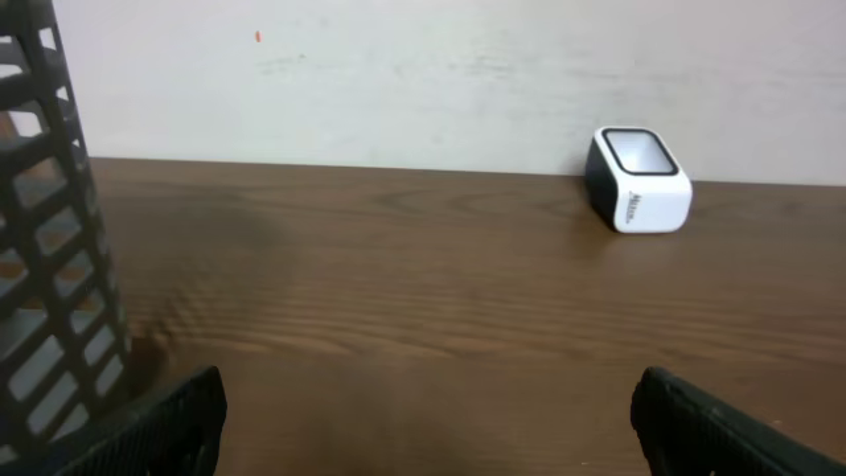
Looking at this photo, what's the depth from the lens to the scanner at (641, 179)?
The camera is 0.463 m from the scanner at (641, 179).

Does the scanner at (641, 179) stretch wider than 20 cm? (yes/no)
no

